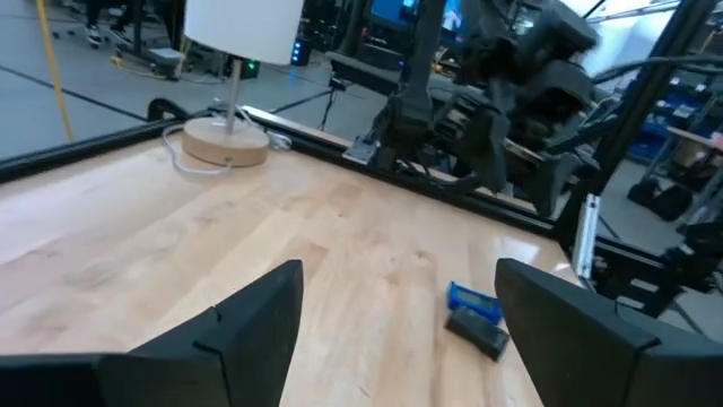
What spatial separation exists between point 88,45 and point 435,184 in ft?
17.181

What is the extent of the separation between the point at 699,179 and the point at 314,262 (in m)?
5.332

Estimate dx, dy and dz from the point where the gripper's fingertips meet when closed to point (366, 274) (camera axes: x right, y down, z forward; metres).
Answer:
(-0.008, 0.060, 0.326)

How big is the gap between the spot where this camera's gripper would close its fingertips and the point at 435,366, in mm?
269

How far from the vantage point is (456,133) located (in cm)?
37.6

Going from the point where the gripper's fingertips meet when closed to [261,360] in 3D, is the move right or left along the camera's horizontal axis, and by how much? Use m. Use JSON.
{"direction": "left", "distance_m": 0.031}

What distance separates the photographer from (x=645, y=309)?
68.1 cm

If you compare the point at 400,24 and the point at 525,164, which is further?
the point at 400,24

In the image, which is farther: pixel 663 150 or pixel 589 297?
pixel 663 150

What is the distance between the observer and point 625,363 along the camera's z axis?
0.198 ft

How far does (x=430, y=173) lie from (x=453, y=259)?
27.3 cm

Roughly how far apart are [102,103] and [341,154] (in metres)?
3.066

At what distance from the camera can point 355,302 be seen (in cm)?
38.6

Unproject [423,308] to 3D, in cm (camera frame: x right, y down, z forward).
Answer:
(6.5, 11.3, 40.9)

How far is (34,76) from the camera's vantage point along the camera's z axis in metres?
2.980

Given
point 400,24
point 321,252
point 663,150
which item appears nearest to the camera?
point 321,252

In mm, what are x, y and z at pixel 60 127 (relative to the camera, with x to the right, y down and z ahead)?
(-1987, -523, 2365)

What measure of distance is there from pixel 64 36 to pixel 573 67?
227.11 inches

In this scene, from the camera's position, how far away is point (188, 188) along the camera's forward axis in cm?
49.3

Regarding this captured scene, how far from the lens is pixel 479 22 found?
0.473 meters

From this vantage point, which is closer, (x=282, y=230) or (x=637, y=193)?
(x=282, y=230)

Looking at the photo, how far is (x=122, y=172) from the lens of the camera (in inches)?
18.92

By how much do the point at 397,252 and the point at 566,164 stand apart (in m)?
0.230

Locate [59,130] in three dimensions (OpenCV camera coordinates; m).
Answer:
(-1.965, -0.493, 2.330)

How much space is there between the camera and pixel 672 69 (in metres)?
0.543

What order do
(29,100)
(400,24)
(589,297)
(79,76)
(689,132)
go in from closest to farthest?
(589,297)
(400,24)
(29,100)
(79,76)
(689,132)

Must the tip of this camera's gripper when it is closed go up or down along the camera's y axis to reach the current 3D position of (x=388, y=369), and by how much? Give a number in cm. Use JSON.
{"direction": "down", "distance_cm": 12.3}
